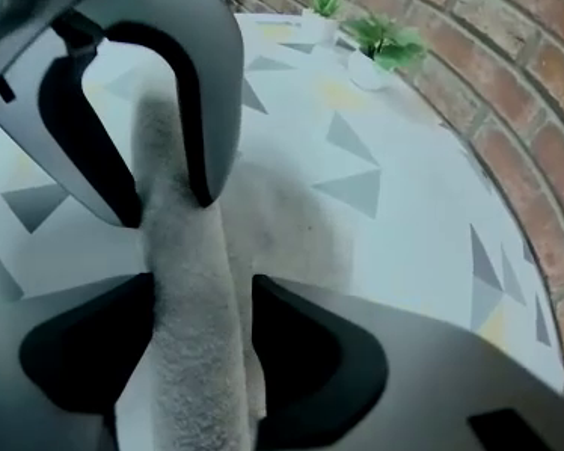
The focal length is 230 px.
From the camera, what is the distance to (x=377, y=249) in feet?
0.59

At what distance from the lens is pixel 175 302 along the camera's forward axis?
9.9 cm

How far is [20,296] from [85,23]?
160mm

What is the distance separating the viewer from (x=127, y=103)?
0.16 meters

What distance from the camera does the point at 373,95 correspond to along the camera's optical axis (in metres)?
0.28

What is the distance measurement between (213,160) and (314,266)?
0.326ft

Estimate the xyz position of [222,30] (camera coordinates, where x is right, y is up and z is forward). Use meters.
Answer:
(-0.015, 0.063, 0.056)

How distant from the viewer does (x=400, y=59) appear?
0.22 m

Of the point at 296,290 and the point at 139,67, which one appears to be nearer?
the point at 296,290

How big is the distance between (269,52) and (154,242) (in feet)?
1.00

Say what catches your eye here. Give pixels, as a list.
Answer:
- roll [195, 392]

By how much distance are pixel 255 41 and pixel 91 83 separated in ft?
0.81

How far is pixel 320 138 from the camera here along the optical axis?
21.2cm

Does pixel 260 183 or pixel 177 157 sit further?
pixel 260 183

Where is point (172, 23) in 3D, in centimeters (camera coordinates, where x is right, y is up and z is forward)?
(-3.0, 6.2, 4.7)

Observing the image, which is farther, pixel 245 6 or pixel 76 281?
pixel 245 6

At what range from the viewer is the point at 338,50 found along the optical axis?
0.32 metres

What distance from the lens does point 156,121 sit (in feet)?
0.38
